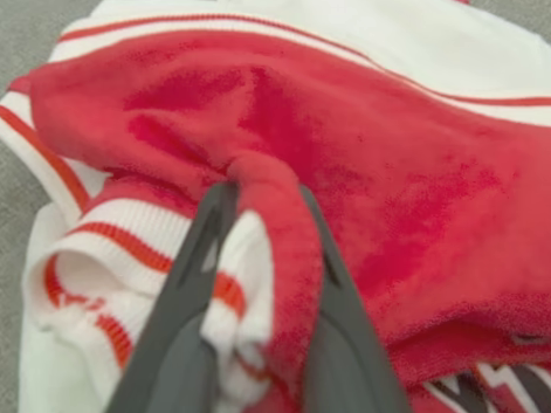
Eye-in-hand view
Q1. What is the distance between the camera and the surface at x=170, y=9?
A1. 132 mm

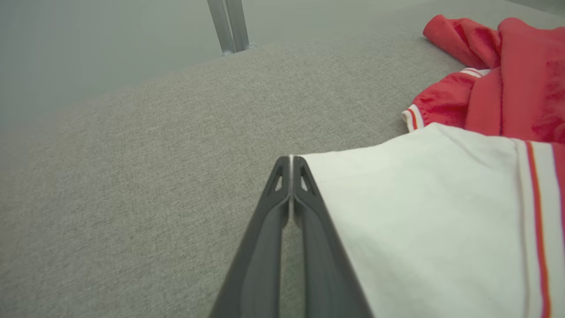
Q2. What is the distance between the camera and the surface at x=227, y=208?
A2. 143 mm

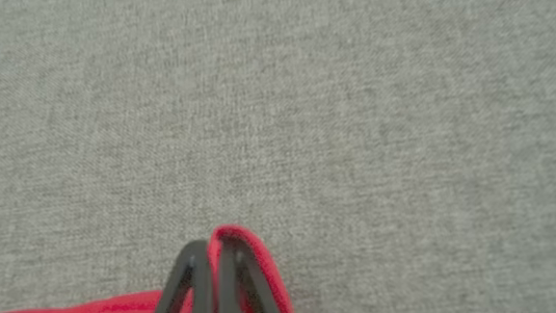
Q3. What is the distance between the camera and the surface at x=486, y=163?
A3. 131 mm

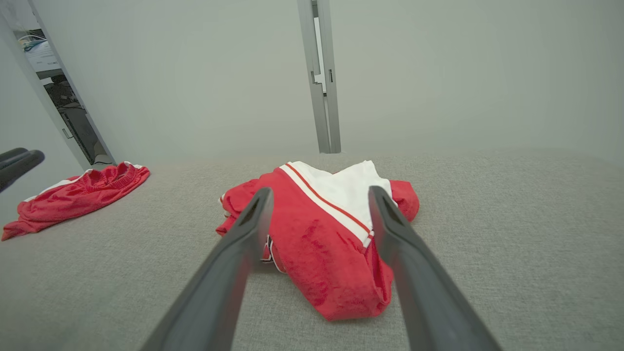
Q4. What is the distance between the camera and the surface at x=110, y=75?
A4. 875 mm

